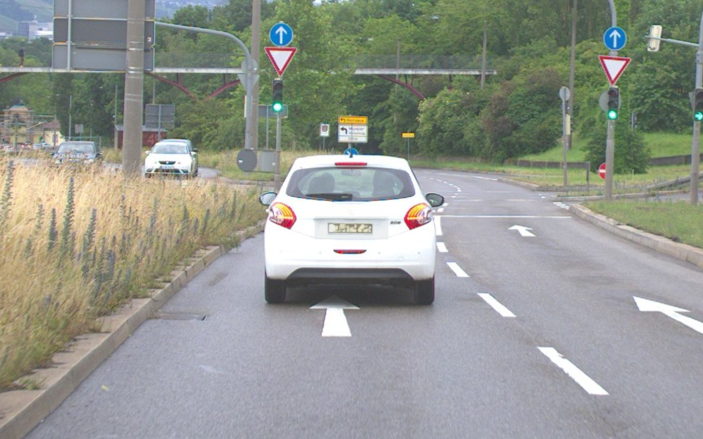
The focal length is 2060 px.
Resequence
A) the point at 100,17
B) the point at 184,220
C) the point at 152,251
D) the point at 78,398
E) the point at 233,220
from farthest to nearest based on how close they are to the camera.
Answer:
the point at 100,17 → the point at 233,220 → the point at 184,220 → the point at 152,251 → the point at 78,398

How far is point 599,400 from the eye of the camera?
1254 centimetres

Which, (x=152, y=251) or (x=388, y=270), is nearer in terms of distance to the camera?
(x=388, y=270)

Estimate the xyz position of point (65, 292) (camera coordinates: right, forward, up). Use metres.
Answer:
(-2.01, 14.61, -0.51)

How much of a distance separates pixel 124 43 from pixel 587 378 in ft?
93.3

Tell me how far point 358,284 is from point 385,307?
0.67 metres

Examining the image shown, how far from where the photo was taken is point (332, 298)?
2021 cm

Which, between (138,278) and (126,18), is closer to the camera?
(138,278)

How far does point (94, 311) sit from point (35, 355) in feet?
8.55

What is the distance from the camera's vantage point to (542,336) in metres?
16.6

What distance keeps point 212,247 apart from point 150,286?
7.76m

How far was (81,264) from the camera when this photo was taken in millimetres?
16532

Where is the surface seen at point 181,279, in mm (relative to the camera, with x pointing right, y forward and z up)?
(-1712, 20748, -593)

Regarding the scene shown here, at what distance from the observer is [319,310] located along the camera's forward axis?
61.5 ft

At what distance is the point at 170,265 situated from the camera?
21240mm

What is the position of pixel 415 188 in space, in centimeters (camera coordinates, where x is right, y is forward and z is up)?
(59, 1910, 29)

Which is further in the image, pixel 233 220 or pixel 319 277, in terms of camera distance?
pixel 233 220

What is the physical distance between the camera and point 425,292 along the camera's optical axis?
21421 millimetres

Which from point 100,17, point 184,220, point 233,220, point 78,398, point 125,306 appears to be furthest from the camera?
point 100,17

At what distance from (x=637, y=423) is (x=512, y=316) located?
6.66 meters

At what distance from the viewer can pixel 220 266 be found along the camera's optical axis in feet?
83.2

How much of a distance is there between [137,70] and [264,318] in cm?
2327

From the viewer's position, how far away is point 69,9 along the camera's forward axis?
40.8 metres
